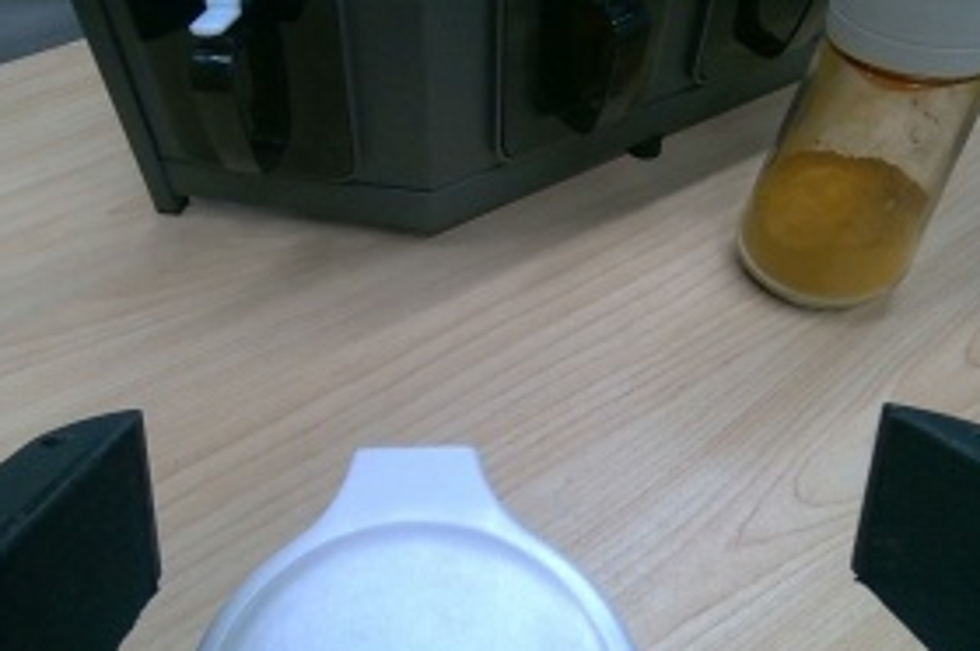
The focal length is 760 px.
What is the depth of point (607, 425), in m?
0.246
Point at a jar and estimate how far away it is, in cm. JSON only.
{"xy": [925, 29], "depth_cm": 21.2}
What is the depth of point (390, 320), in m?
0.280
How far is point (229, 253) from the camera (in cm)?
30.7
